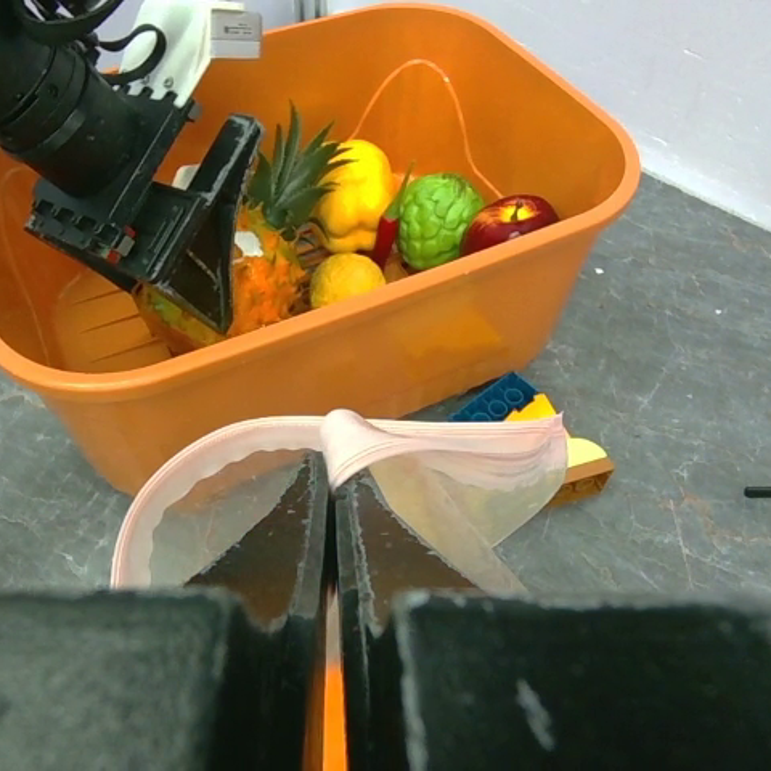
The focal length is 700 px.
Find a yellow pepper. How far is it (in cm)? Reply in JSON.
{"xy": [355, 201], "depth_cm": 51.9}
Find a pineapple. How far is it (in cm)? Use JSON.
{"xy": [285, 191], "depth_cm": 48.3}
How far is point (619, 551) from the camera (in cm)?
43.3
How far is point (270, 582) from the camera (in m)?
0.08
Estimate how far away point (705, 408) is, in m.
0.50
